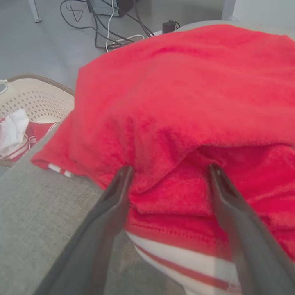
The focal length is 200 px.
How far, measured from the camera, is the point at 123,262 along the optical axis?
11.2 centimetres

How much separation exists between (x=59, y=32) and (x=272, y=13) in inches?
43.74

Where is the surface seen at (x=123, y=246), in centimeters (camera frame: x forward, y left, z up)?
(11.6, 1.3, -5.5)

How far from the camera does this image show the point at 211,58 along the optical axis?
144mm

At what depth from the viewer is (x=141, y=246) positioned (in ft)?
0.349

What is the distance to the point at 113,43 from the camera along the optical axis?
1047 mm

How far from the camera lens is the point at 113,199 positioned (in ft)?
0.266

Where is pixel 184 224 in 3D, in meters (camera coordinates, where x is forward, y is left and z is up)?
(0.102, -0.018, -0.039)

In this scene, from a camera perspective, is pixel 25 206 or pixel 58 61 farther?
pixel 58 61

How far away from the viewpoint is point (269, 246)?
0.187ft

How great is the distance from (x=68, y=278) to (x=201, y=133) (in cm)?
7.0

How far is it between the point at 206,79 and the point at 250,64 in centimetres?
4.7

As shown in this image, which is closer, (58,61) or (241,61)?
(241,61)

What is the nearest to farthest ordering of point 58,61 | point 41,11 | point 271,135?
point 271,135 < point 58,61 < point 41,11

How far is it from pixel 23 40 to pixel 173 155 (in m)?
1.372

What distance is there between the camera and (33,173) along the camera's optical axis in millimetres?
161

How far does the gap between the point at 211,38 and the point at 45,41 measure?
122.2cm

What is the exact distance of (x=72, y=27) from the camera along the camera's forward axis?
1.189m

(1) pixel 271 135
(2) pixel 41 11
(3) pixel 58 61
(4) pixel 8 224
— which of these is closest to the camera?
(1) pixel 271 135

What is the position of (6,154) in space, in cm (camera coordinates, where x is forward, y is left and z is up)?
(56.1, 35.8, -1.8)

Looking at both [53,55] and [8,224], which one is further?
[53,55]

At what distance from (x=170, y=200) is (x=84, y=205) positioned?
60 mm

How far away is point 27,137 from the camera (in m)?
0.597
